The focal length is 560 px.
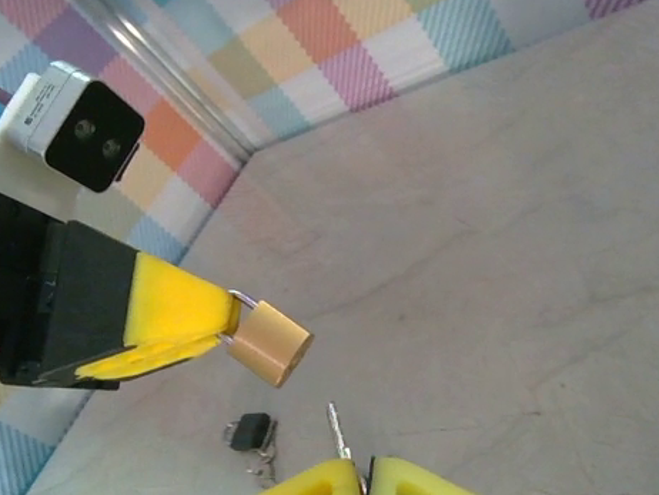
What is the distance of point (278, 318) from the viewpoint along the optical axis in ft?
0.686

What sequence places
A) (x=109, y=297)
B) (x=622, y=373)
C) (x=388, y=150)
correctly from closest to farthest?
(x=109, y=297), (x=622, y=373), (x=388, y=150)

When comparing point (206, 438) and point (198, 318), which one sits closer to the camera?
point (198, 318)

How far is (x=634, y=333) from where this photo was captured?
308mm

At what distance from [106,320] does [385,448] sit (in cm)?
23.2

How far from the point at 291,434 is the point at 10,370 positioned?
267 millimetres

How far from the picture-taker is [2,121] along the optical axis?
0.231 meters

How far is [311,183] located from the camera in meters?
0.734

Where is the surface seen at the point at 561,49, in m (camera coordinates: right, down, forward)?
(0.232, -0.198, 0.559)

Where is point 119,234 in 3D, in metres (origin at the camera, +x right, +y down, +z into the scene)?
(-0.315, -0.018, 0.856)

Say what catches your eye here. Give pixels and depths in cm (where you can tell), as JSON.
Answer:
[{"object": "small brass padlock", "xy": [276, 343], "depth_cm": 20.6}, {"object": "thin silver key", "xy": [335, 432]}]

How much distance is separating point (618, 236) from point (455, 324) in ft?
0.409

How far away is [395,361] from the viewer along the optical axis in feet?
1.373

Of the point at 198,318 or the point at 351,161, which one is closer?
the point at 198,318

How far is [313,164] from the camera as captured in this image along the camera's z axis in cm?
77.3

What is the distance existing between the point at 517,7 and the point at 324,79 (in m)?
0.291

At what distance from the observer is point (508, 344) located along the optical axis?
360 millimetres

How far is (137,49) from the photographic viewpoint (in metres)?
0.896
